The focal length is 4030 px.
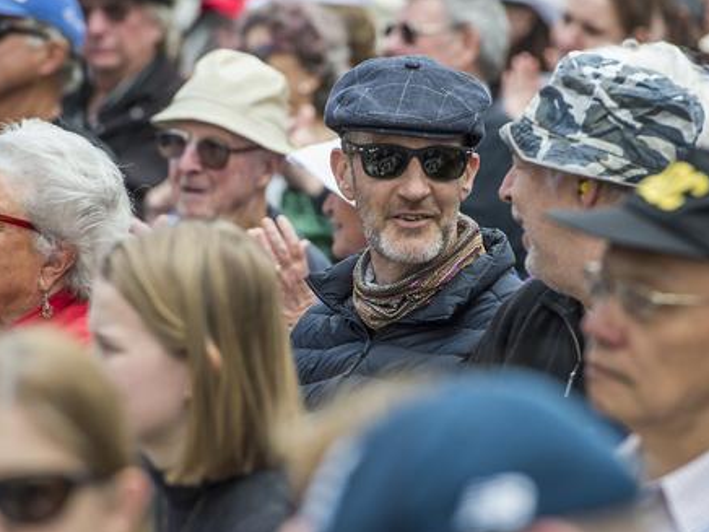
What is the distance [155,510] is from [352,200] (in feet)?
12.4

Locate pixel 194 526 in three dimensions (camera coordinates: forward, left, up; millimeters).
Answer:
(7491, 298, -484)

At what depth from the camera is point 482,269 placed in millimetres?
10724

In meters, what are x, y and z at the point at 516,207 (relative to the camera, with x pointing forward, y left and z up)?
(9.73, -0.39, 0.14)

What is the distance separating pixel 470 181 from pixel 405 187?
1.24ft

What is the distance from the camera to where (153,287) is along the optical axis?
7.50 metres

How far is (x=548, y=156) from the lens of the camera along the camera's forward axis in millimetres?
9476

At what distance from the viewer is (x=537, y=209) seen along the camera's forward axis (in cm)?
954

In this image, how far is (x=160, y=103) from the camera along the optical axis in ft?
56.0

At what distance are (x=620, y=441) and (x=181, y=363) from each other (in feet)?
3.54

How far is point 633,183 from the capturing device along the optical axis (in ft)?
30.9

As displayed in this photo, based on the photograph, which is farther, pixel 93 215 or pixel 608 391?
pixel 93 215

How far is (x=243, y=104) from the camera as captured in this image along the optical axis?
1413 centimetres

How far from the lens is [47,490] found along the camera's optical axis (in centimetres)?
570

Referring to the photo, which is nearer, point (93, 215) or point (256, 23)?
point (93, 215)

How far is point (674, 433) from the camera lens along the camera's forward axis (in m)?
7.20

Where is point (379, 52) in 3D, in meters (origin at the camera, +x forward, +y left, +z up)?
(17.91, -0.11, 0.95)

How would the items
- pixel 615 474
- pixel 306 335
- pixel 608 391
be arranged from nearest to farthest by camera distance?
pixel 615 474 < pixel 608 391 < pixel 306 335

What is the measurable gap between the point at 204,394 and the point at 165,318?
0.16 metres

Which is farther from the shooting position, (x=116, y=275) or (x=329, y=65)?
(x=329, y=65)

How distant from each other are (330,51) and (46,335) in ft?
34.6

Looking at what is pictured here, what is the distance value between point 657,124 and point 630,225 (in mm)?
2490

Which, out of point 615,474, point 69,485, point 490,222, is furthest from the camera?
point 490,222
